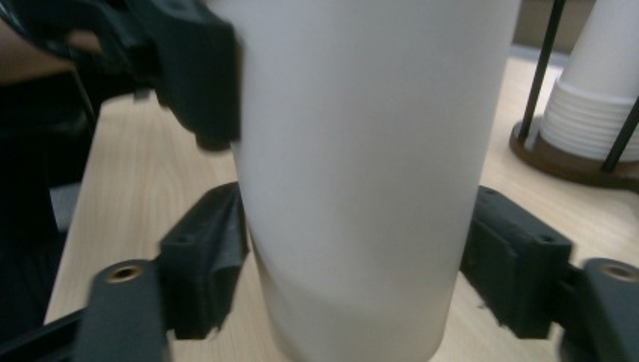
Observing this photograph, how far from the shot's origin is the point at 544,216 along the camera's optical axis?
0.211 metres

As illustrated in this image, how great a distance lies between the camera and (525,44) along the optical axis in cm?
167.8

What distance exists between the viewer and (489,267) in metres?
0.075

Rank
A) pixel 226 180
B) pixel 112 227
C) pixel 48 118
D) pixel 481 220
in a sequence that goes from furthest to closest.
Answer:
pixel 48 118, pixel 226 180, pixel 112 227, pixel 481 220

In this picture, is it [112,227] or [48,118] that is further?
[48,118]

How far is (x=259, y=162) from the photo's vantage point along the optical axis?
62 millimetres

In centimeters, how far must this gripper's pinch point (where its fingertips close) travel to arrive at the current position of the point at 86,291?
16.7

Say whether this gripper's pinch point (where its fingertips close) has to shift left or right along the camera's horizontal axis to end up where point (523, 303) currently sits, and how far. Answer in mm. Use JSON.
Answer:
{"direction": "right", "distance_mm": 34}

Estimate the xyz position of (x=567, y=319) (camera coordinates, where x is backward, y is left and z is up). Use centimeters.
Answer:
(-6.4, -4.9, -2.7)

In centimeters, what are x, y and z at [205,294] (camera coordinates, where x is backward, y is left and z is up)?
(-6.4, 2.2, -2.2)

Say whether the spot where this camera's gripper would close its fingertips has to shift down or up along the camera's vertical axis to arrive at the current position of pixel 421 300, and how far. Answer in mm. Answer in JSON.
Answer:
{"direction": "down", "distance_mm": 20}

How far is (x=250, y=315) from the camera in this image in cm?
16.5

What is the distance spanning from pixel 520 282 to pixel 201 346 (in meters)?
0.142

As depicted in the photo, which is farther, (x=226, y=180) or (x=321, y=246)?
(x=226, y=180)

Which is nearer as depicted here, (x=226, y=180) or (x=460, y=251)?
(x=460, y=251)

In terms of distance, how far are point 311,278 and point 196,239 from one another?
0.025 meters

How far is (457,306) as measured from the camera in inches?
6.37

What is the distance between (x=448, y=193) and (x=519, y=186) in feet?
0.714

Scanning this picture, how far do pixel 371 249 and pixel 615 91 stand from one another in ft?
0.831

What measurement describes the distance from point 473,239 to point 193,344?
0.454 ft

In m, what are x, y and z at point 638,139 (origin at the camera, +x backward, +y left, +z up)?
(-0.224, -0.219, 0.028)

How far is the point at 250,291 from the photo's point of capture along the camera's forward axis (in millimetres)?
178

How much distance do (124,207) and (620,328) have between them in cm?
27.9

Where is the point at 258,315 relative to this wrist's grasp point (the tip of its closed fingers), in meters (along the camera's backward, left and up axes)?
(-0.052, 0.039, -0.062)

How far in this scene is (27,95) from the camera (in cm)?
40.0

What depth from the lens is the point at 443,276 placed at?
73 mm

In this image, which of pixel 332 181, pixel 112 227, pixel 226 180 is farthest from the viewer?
pixel 226 180
